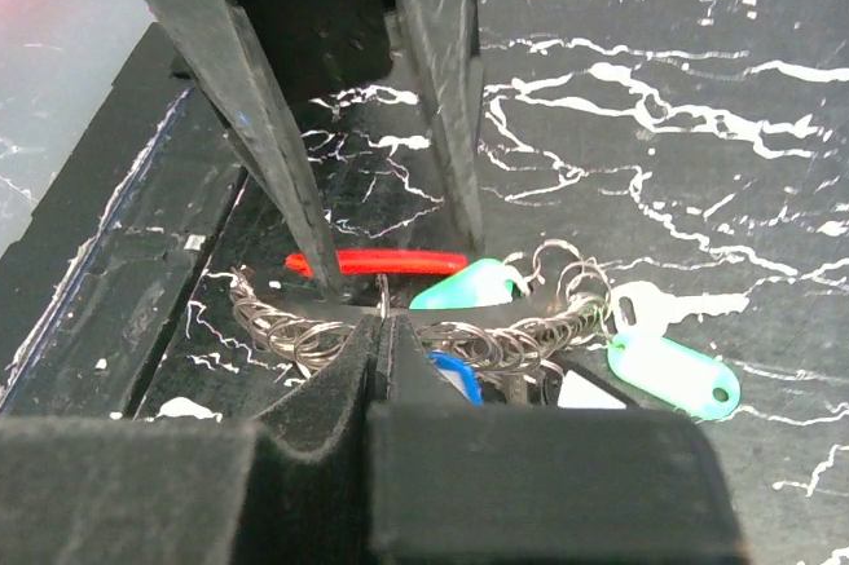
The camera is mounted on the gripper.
Question: gripper aperture needed for the green tag at (668, 370)?
Answer: Roughly 0.023 metres

